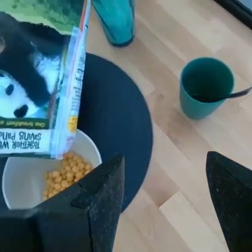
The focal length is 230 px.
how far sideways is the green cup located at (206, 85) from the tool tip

right by 10.1 cm

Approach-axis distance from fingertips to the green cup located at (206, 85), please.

30.1 cm

